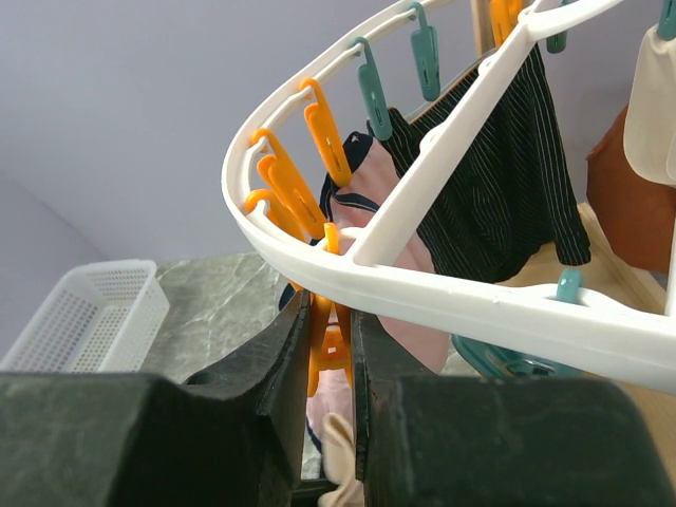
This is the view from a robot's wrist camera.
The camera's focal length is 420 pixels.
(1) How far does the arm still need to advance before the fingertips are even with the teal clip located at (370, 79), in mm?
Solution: 194 millimeters along the approach axis.
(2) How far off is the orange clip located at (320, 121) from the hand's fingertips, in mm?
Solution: 151 millimeters, roughly.
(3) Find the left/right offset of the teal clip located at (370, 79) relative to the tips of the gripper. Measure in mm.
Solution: It's 20 millimeters right.
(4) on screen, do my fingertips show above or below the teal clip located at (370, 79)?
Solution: In the 2D image, the fingertips are below the teal clip located at (370, 79).
